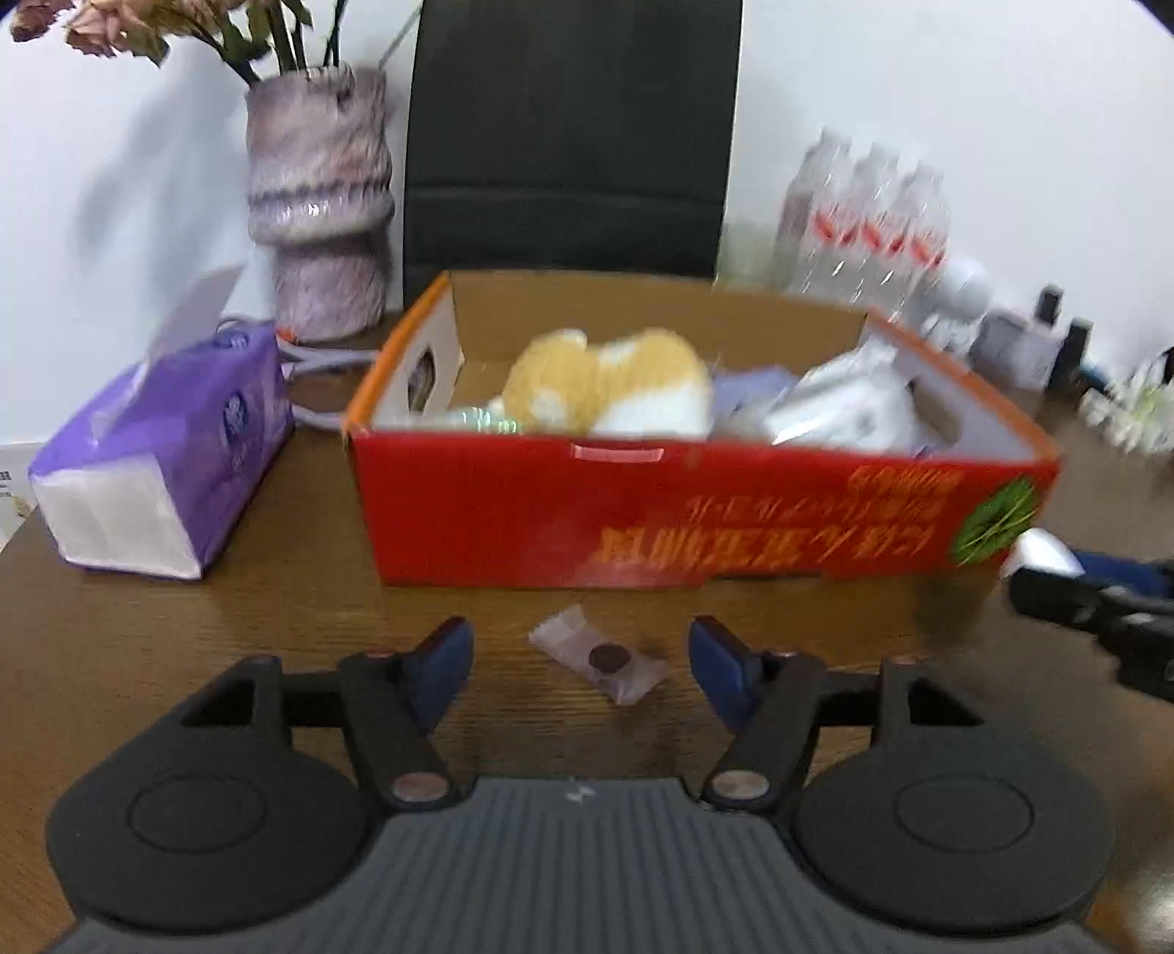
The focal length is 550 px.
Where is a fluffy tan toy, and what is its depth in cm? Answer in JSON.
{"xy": [646, 385], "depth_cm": 23.6}
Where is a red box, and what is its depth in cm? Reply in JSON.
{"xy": [454, 508], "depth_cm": 18.6}
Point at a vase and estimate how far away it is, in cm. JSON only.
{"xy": [320, 157], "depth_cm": 33.1}
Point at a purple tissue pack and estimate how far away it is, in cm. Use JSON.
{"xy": [148, 478], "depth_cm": 16.6}
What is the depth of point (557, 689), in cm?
17.9
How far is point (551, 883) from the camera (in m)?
0.04
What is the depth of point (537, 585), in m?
0.21
